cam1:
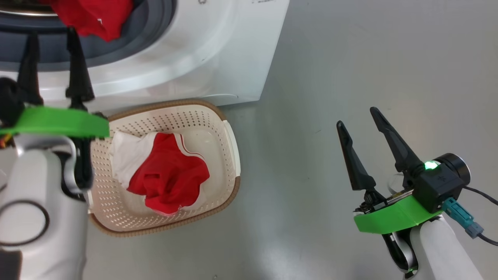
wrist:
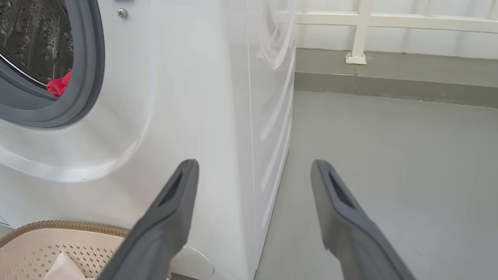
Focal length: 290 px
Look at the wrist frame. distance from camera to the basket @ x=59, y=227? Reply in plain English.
That's 42.1 cm.
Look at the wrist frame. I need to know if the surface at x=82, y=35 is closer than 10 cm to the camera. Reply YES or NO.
NO
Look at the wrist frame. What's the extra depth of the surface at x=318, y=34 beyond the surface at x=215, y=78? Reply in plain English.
The surface at x=318, y=34 is 77.6 cm farther back.
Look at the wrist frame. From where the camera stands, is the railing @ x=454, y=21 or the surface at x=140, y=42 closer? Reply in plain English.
The surface at x=140, y=42 is nearer.
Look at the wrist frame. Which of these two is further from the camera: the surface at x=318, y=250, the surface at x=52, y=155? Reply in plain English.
It's the surface at x=318, y=250.
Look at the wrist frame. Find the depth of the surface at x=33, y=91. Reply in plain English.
Around 39.3 cm.
